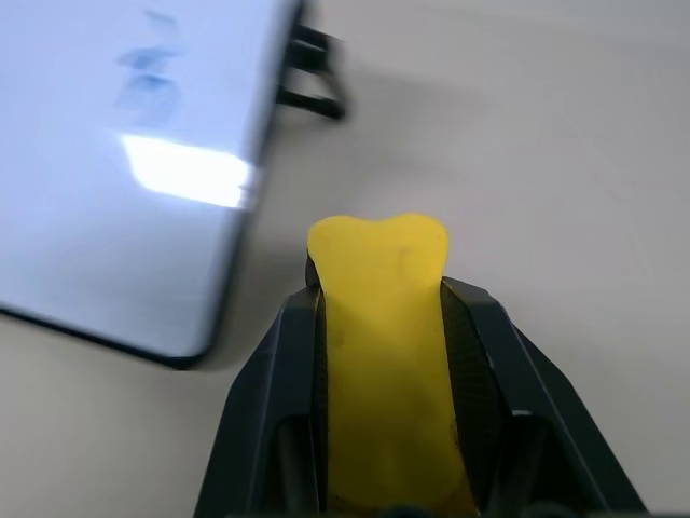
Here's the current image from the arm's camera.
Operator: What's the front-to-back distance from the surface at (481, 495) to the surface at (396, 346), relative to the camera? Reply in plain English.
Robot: Along the optical axis, the surface at (396, 346) is offset behind the surface at (481, 495) by 0.020 m.
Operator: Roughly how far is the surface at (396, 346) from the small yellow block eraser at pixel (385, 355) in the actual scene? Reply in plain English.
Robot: Taking depth into account, the surface at (396, 346) and the small yellow block eraser at pixel (385, 355) are 0.003 m apart.
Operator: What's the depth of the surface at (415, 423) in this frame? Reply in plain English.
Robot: From where the picture was taken, the surface at (415, 423) is about 0.083 m away.
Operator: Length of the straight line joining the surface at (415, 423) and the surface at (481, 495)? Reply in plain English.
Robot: The distance from the surface at (415, 423) to the surface at (481, 495) is 0.018 m.
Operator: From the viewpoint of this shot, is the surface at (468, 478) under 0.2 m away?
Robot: yep
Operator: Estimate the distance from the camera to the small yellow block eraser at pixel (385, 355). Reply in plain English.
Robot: The camera sees the small yellow block eraser at pixel (385, 355) at a depth of 0.088 m.
